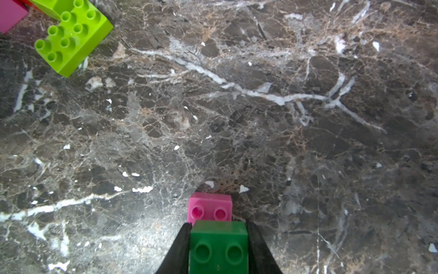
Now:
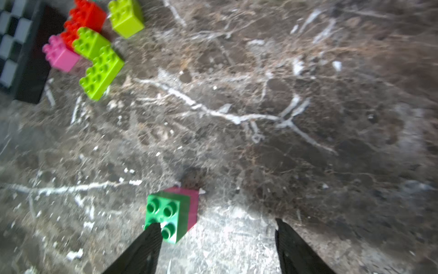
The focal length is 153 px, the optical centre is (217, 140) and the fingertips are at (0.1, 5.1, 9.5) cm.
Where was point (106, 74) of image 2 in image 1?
[86, 37]
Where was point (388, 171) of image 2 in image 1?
[430, 145]
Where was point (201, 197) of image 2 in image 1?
[243, 196]
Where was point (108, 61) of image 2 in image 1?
[89, 19]
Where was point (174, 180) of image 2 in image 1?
[204, 180]
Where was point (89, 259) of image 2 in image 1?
out of view
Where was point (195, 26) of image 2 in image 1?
out of view
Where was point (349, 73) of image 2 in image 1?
[388, 54]
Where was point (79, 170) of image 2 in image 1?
[34, 183]
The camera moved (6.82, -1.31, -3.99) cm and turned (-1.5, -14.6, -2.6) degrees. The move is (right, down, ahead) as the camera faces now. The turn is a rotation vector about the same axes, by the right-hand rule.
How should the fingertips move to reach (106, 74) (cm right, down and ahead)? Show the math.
Same point in image 1: (86, 37)
Lens distortion: small
Corrected for the turn = (86, 37) rotated by (1.5, 14.6, 2.6) degrees = (145, 43)
Parallax in x = 145 − 106 = 39 px
Pixels from centre = 145 − 217 = -72 px
Depth = (focal length × move right − pixels from centre × move ahead) ÷ parallax = (153 × 6.82 − (-72) × (-3.99)) ÷ 39 = (1043.46 − 287.28) ÷ 39 = 756.18 ÷ 39 = 19.4 cm
Right of the camera ≈ -14.0 cm
Down from the camera ≈ -7.9 cm
Offset = (right, down, depth) − fingertips = (-14.0, -7.9, 19.4) − (0.1, 5.1, 9.5) = (-14.1, -13.0, 9.9) cm
Between the fingers? no
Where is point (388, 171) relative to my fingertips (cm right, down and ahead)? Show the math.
Same point in image 1: (430, 145)
Lens distortion: small
Corrected for the turn = (430, 145) rotated by (1.5, 14.6, 2.6) degrees = (612, 160)
Parallax in x = 612 − 388 = 224 px
Pixels from centre = 612 − 217 = 395 px
Depth = (focal length × move right − pixels from centre × move ahead) ÷ parallax = (153 × 6.82 − 395 × (-3.99)) ÷ 224 = (1043.46 − (-1576.05)) ÷ 224 = 2619.51 ÷ 224 = 11.7 cm
Right of the camera ≈ 13.1 cm
Down from the camera ≈ 2.2 cm
Offset = (right, down, depth) − fingertips = (13.1, 2.2, 11.7) − (0.1, 5.1, 9.5) = (13.0, -2.9, 2.2) cm
Between the fingers? no
